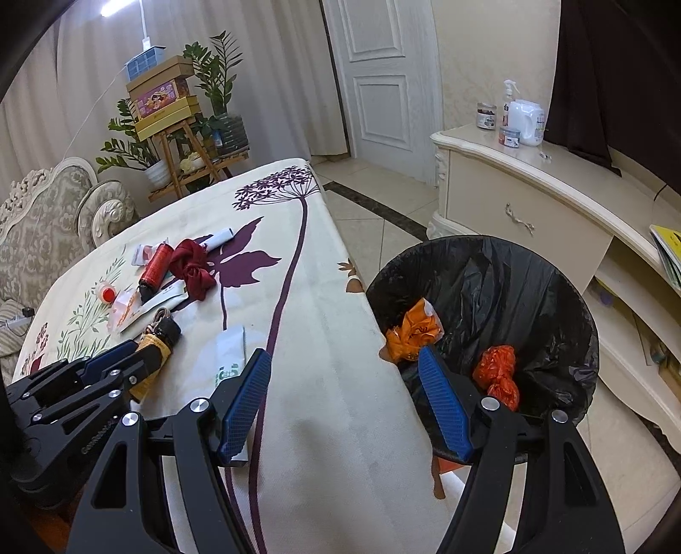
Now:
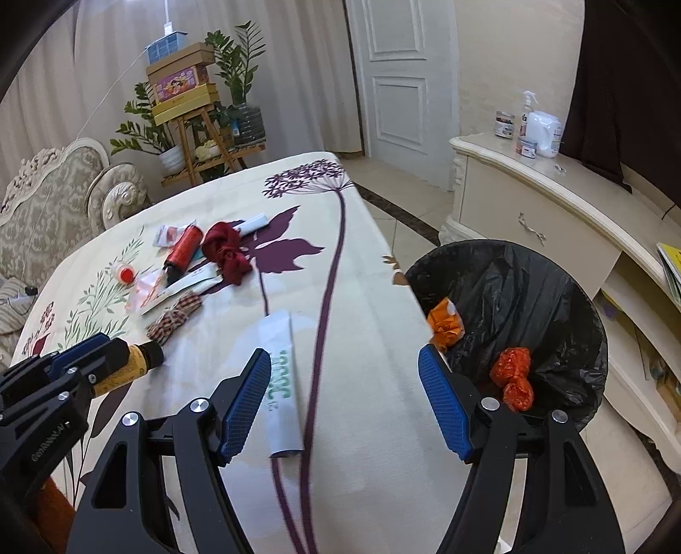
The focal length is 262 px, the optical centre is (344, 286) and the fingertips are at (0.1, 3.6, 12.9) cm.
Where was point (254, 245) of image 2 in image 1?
[220, 260]
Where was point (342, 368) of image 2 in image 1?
[290, 381]
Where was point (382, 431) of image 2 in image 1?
[326, 445]
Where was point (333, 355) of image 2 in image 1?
[281, 368]
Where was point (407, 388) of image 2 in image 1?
[353, 401]
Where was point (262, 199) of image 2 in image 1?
[232, 211]
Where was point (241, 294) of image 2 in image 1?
[205, 309]
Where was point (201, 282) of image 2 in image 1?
[170, 299]
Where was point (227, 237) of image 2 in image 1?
[193, 253]
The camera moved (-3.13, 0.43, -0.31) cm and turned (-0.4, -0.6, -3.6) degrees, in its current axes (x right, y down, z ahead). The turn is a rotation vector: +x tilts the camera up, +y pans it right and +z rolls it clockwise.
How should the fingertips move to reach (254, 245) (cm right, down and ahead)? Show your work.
Match in image 1: (220, 260)
Lens distortion: too large to triangulate
Depth ≈ 23.9 cm
Right of the camera ≈ -8.6 cm
Down from the camera ≈ -3.9 cm
From the fingertips = (right, down, depth) - fingertips = (-8.6, -3.9, 23.9) - (0.1, 3.6, 12.9) = (-8.7, -7.5, 11.0) cm
Would the fingertips close on that exact spot? no
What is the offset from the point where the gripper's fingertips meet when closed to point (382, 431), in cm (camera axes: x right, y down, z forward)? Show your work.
Match in image 1: (326, 445)
Lens distortion: too large to triangulate
Depth ≈ 11.4 cm
Right of the camera ≈ 1.9 cm
Down from the camera ≈ 7.2 cm
From the fingertips = (right, down, depth) - fingertips = (1.9, 7.2, 11.4) - (0.1, 3.6, 12.9) = (1.8, 3.6, -1.5) cm
Would the fingertips close on that exact spot? no
